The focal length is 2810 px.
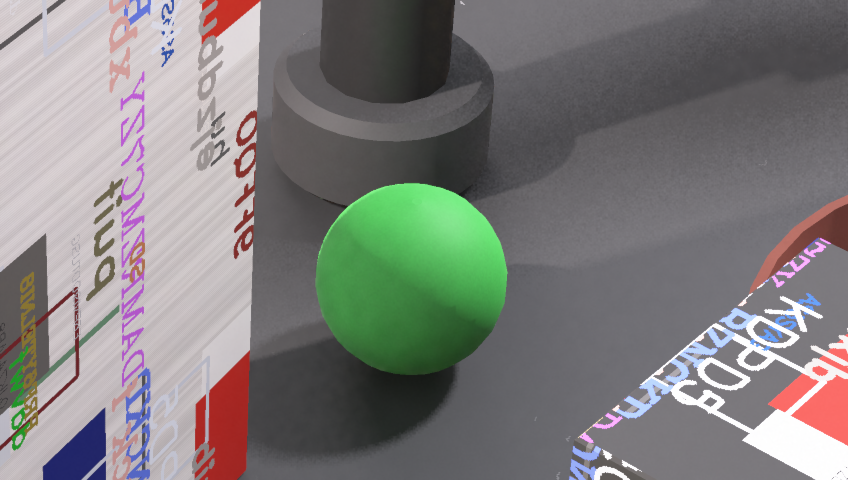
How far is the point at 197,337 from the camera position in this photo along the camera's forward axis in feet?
2.435

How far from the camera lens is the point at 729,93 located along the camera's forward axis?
97.3 cm

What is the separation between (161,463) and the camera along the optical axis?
0.749 metres

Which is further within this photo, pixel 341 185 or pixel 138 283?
pixel 341 185

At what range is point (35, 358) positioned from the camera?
26.22 inches

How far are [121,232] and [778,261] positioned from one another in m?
0.192

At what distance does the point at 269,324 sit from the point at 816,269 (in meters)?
0.256

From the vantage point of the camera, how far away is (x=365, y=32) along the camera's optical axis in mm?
879

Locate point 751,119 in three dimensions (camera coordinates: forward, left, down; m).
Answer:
(0.961, -0.112, -0.041)

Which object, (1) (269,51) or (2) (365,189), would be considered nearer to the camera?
(2) (365,189)

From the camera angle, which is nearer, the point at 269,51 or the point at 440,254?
the point at 440,254

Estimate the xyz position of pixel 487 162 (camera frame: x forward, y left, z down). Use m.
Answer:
(0.931, -0.021, -0.026)

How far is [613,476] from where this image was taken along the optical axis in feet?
1.925

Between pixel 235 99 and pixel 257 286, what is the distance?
165mm

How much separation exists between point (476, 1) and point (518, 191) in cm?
11.6

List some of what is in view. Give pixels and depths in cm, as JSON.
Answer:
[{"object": "ball", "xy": [411, 279], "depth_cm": 80.4}]

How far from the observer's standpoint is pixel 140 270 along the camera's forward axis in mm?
699

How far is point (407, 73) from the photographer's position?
88.7 cm
